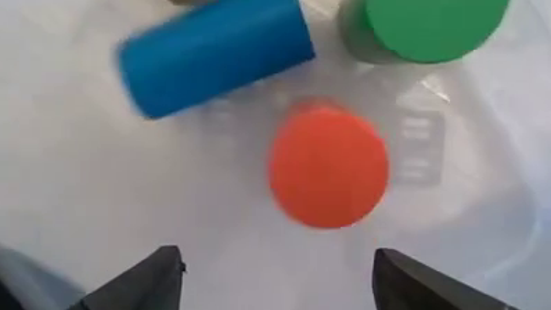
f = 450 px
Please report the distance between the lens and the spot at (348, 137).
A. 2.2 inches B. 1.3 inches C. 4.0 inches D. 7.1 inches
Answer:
C
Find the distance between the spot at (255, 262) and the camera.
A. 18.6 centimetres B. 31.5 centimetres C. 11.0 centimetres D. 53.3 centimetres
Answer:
A
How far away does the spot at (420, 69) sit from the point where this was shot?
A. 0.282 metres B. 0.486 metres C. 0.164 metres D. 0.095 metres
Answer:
C
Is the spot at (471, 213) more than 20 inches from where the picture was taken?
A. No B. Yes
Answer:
A
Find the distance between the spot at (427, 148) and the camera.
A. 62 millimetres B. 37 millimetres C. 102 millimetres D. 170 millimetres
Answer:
D
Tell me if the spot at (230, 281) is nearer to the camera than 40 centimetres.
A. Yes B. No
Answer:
A
